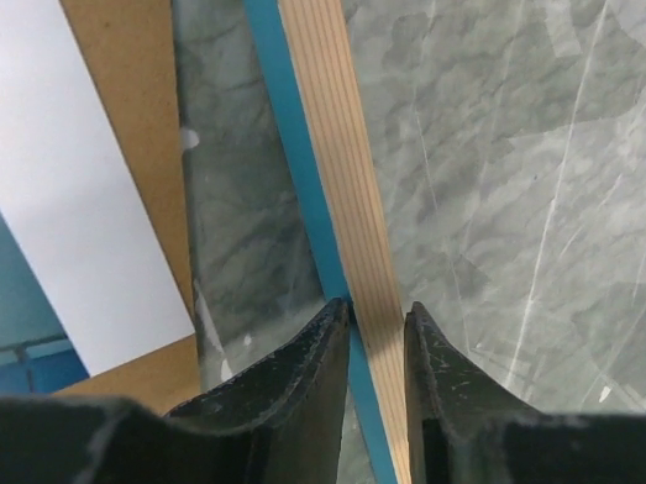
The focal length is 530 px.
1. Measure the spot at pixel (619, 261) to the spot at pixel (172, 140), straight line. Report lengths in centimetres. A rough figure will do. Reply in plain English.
Measured point to point, the spot at pixel (619, 261) and the spot at pixel (172, 140) are 20 centimetres apart.
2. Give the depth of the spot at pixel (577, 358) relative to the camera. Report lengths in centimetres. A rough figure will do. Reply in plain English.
The distance between the lens and the spot at pixel (577, 358) is 24 centimetres.
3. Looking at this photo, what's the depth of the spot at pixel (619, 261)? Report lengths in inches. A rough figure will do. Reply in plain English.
From the lens, the spot at pixel (619, 261) is about 9 inches away.
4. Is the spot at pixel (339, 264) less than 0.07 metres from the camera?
no
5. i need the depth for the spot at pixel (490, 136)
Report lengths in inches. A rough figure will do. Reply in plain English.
From where the picture was taken, the spot at pixel (490, 136) is about 7 inches away.
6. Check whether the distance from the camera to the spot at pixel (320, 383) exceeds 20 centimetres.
no
